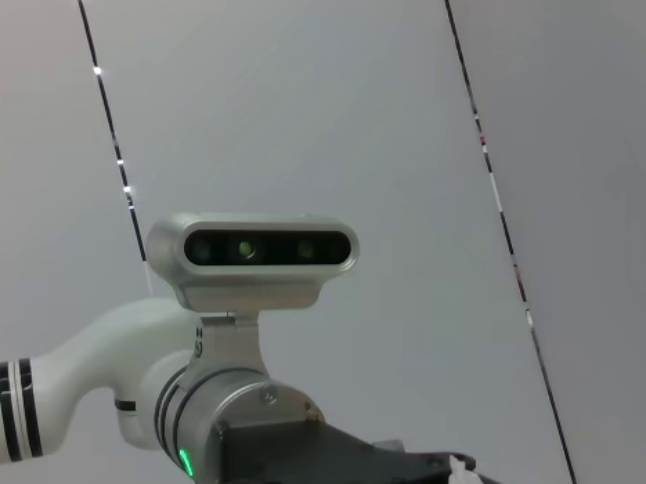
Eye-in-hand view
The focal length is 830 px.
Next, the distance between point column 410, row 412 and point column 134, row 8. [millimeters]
525 mm
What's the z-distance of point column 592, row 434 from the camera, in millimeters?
898 mm
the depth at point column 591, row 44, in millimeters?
751 mm
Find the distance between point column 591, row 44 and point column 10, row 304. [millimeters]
599 mm
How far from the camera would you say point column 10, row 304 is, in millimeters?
828 mm
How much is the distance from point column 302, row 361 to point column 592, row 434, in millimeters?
320 mm
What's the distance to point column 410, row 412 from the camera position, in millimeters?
921 mm
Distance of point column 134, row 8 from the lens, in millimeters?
891 mm
